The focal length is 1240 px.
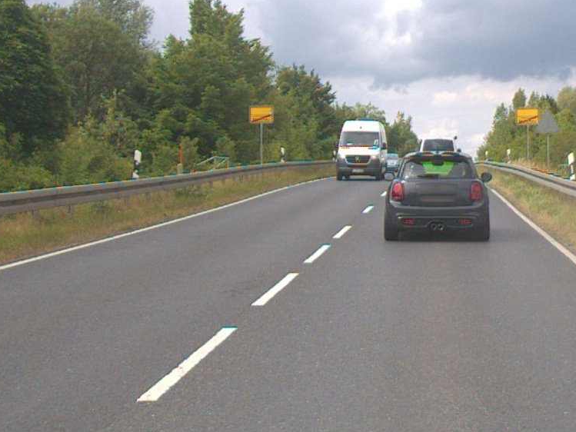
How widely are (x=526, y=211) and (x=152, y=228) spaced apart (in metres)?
9.78

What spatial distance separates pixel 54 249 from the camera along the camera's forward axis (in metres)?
18.8

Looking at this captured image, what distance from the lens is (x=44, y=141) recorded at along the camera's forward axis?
32.4 meters

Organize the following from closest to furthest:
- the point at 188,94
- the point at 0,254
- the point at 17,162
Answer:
the point at 0,254 < the point at 17,162 < the point at 188,94

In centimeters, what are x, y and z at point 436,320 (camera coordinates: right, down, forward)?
(130, 87, 1091)

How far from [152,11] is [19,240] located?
56878mm

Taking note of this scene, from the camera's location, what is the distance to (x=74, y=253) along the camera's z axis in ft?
60.1

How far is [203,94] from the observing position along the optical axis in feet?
185

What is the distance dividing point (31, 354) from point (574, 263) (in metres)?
8.53

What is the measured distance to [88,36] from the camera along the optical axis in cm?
5840

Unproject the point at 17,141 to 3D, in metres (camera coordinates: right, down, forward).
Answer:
(-6.17, -1.69, 29.85)

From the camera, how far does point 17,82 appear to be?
31.2m

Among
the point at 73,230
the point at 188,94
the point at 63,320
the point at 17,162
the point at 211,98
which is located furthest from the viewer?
the point at 188,94

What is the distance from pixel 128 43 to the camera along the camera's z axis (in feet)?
199

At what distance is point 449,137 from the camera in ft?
192

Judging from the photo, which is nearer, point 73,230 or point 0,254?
point 0,254

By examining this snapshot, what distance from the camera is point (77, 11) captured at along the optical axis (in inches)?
2394

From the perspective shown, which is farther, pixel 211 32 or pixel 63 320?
pixel 211 32

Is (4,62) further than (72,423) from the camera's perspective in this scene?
Yes

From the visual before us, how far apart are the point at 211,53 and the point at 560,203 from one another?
3292 cm

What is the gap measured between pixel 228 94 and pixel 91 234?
36772 mm

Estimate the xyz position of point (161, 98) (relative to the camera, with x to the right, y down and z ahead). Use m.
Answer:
(-5.80, -5.22, 58.91)

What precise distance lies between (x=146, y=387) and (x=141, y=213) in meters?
18.0
